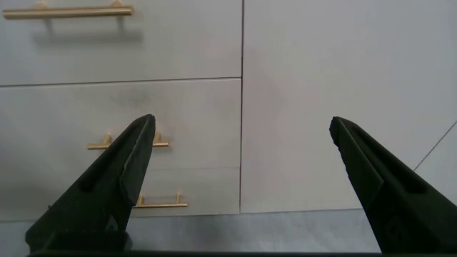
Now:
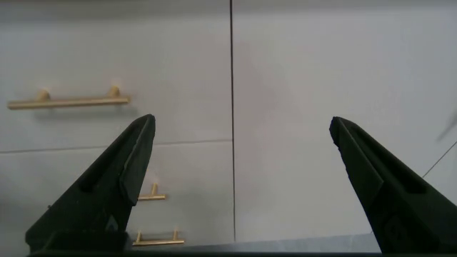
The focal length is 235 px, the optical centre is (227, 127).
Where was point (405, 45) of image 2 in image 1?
out of view
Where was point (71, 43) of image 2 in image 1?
out of view
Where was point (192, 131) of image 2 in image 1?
[201, 61]
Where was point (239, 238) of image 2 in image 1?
[244, 209]
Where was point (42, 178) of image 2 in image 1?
[45, 117]
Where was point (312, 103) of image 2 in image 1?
[328, 29]
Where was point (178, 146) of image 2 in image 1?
[186, 81]
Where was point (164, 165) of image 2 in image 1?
[171, 106]
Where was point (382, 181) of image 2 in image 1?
on the gripper
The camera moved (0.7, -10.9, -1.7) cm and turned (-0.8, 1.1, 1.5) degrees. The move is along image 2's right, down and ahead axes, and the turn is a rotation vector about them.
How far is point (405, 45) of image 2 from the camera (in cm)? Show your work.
In image 1: out of view, so can't triangulate
Depth ≈ 27.8 cm
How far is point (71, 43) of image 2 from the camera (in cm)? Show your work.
In image 1: out of view, so can't triangulate
Depth ≈ 25.5 cm
